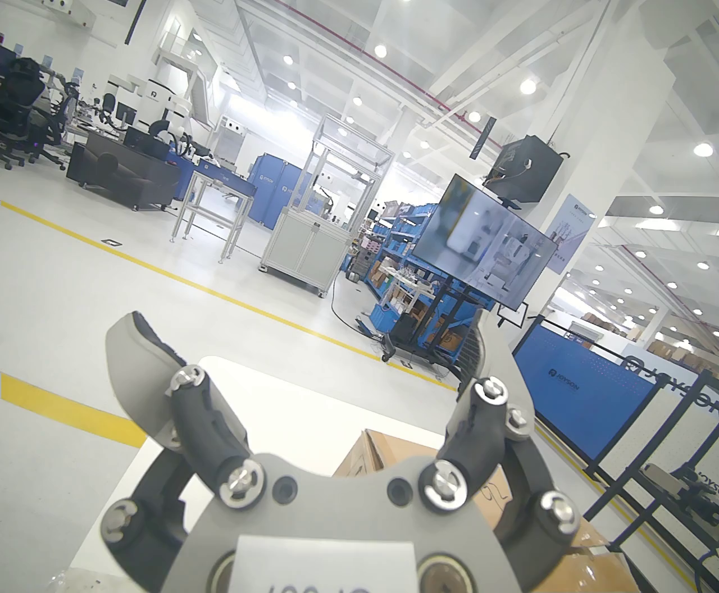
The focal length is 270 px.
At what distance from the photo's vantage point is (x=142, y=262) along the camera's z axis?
2.171m

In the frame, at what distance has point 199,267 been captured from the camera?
8.696 ft

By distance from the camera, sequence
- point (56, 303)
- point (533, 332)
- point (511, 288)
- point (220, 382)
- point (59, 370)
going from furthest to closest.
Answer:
point (533, 332), point (511, 288), point (56, 303), point (59, 370), point (220, 382)

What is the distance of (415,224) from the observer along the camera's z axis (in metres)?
5.540

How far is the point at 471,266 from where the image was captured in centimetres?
272.1

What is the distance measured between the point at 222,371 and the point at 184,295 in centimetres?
180.3

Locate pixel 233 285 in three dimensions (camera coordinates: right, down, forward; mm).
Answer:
(-1083, -160, 2641)

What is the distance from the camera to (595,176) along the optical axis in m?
3.172

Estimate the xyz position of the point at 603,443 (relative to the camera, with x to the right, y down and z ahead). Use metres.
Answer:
(2.592, 1.419, 2.470)

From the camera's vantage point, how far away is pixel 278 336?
211.0 centimetres

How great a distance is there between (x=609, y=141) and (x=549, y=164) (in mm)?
780

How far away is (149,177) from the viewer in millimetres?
3345

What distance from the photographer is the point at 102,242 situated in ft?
7.051

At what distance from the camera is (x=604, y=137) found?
304.1cm

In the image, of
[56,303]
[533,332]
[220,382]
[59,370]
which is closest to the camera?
[220,382]

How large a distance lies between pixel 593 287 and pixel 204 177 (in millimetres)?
7552

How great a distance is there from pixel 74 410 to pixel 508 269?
3.380m

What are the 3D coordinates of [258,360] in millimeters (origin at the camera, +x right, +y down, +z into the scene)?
(-543, 374, 1711)

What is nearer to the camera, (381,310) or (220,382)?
(220,382)

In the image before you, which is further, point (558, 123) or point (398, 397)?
point (558, 123)

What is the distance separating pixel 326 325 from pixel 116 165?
3312 mm

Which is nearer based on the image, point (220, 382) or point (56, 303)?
point (220, 382)

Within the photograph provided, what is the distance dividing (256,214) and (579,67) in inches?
255.68
